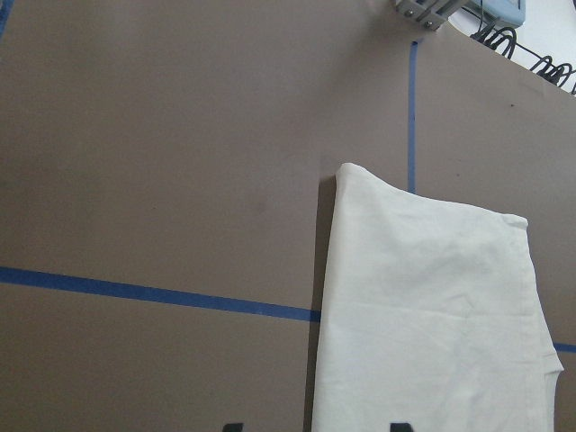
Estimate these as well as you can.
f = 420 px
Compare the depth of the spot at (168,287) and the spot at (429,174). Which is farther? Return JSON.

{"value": "spot at (429,174)"}

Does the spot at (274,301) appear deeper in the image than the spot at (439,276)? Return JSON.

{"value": false}

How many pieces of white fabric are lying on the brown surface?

There is one piece of white fabric on the brown surface.

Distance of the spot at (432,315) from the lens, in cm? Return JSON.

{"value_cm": 42.8}

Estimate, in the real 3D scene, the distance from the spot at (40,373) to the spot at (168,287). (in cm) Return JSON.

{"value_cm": 9.7}

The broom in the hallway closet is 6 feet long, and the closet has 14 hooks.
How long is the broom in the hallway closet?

The broom in the hallway closet is 6 feet long.

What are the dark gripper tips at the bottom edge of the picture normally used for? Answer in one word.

Grasping

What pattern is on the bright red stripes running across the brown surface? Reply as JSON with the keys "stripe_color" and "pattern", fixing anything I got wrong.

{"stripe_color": "blue, not red", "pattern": "none, they are plain"}

